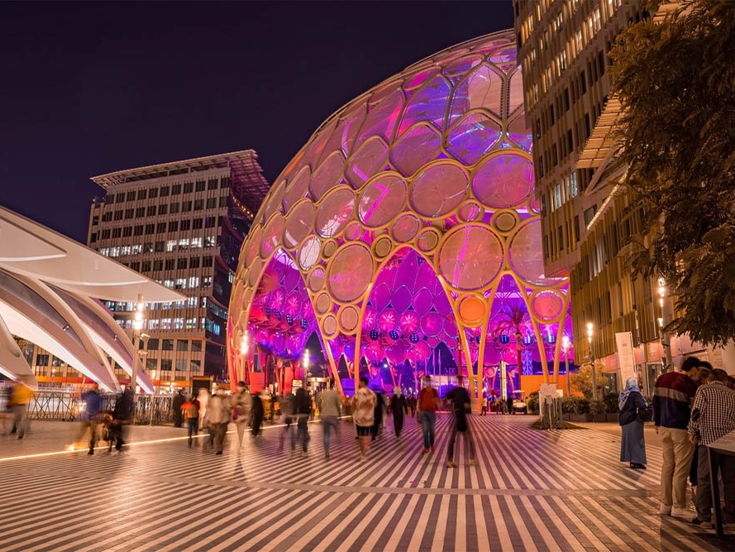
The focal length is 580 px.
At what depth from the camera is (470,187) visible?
43129 mm

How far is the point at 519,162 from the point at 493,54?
10.5 metres

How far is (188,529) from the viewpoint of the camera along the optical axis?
20.3 feet

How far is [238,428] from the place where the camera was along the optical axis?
49.3ft

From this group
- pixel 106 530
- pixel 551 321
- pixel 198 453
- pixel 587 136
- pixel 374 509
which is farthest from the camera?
pixel 551 321

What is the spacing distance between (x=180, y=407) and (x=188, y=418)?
21.6 ft

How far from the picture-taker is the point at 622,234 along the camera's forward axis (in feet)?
94.5

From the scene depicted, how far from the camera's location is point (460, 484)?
9410mm

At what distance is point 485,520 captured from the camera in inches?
264

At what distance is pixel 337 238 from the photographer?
4845cm

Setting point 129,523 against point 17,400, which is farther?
point 17,400

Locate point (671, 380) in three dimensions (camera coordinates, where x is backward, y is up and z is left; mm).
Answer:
(-7441, -1309, -3820)

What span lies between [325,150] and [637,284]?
30962mm

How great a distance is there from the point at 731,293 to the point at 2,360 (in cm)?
3038

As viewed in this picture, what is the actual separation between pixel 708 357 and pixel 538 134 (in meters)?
21.5

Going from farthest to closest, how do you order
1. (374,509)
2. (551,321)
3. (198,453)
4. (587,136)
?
(551,321) > (587,136) > (198,453) > (374,509)

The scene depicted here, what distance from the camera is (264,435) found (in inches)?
817

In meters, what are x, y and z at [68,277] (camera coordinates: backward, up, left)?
(-26.17, -0.08, 13.66)

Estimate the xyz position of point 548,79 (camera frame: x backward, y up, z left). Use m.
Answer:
(-36.52, 12.16, -11.23)

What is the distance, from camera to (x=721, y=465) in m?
6.52

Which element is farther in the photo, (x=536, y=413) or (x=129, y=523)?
(x=536, y=413)

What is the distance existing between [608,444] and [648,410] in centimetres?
512

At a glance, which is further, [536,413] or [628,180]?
[536,413]
